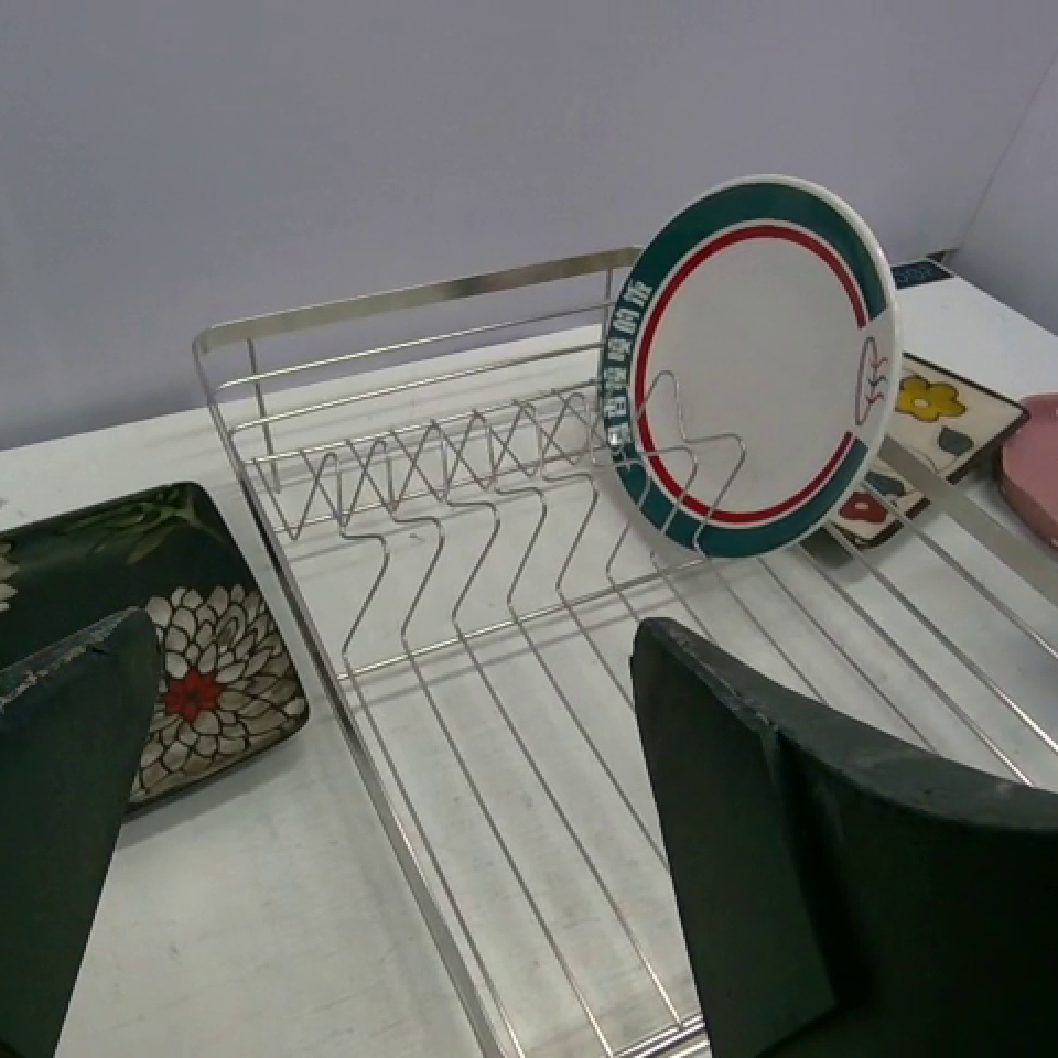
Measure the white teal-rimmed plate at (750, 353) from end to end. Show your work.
True span ≈ 19.3 cm
Opposite edges: (750, 179), (750, 554)
Span in the image = 554 − 179 = 375 px
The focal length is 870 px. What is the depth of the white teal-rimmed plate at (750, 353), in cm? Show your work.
Distance = focal length × true span ÷ span in the image = 870 × 19.3 ÷ 375 = 44.8 cm
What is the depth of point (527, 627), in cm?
48.2
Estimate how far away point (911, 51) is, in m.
0.645
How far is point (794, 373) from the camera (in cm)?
44.0
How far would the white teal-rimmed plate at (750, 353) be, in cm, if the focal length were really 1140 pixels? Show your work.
Distance = focal length × true span ÷ span in the image = 1140 × 19.3 ÷ 375 = 58.7 cm
